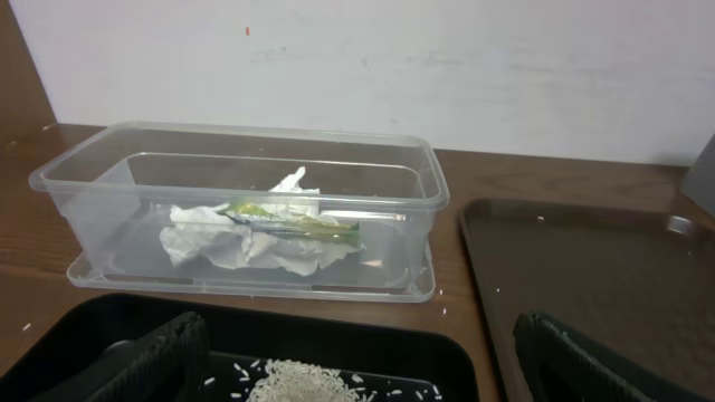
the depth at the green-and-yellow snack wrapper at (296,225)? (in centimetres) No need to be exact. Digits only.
28
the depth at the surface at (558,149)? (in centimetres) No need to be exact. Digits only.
61
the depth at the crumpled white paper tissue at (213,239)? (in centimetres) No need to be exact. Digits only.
30
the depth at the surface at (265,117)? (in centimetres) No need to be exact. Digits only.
60
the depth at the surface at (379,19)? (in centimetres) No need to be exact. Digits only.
52
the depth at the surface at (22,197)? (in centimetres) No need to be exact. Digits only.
43
